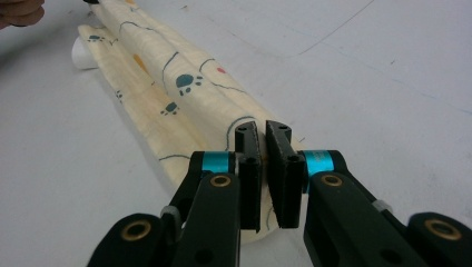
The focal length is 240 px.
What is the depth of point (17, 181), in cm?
19.8
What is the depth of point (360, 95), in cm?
16.1
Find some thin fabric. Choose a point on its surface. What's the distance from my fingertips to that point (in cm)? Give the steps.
Where the fingertips would meet: at (254, 147), depth ~ 11.2 cm
Thin fabric: at (184, 100), depth ~ 14.9 cm
Forward = object depth - fingertip depth = 14.9 - 11.2 = 3.7 cm
Right of the fingertips ~ -4.0 cm
Down from the fingertips ~ -2.7 cm
Distance = sqrt(forward**2 + right**2 + down**2) = sqrt(3.7**2 + (-4.0)**2 + (-2.7)**2) = 6.1 cm
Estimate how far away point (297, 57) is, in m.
0.194
